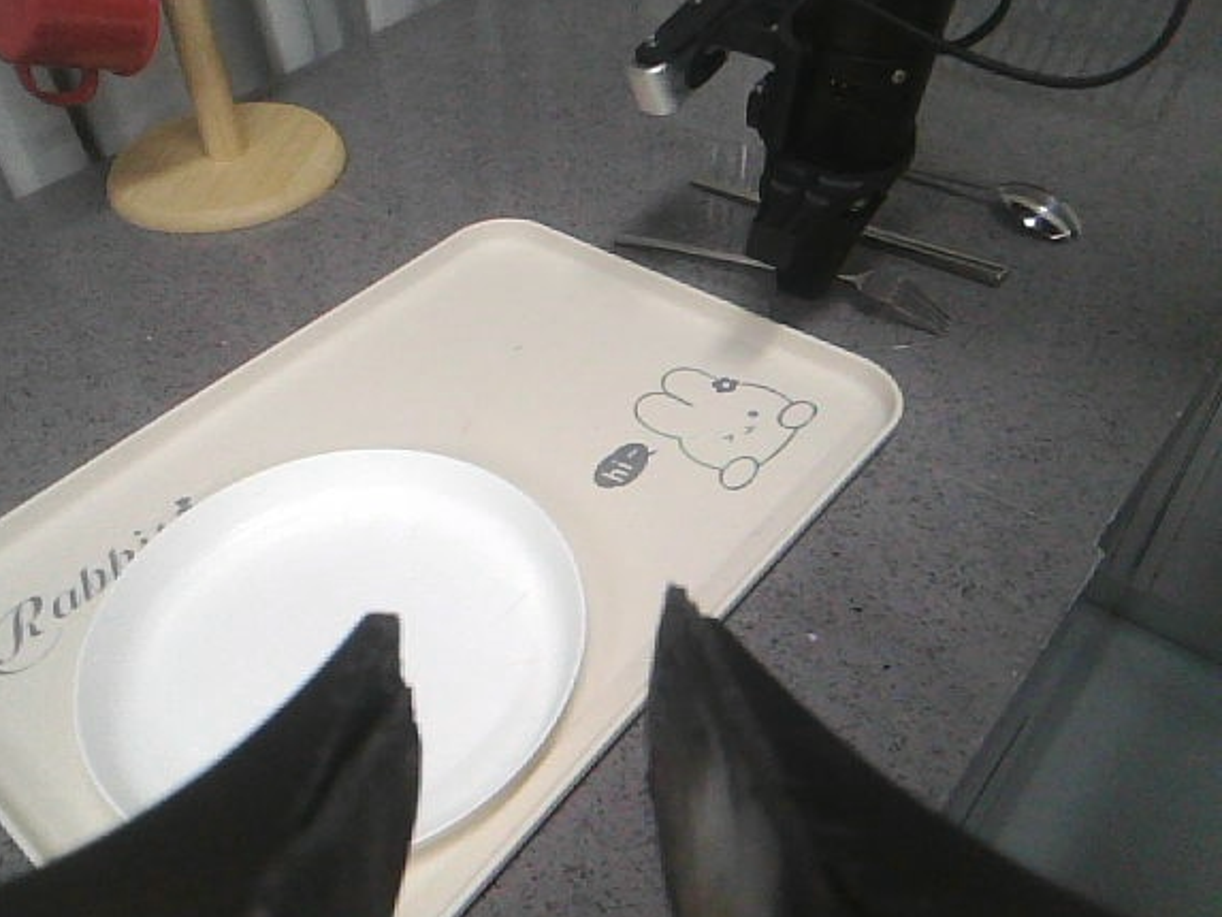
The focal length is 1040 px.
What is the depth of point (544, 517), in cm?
41.0
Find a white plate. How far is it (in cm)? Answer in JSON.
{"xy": [233, 606], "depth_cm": 41.0}
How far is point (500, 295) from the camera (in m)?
0.56
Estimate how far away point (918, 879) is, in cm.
6.9
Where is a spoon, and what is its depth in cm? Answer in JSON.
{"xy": [1039, 212], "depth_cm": 57.5}
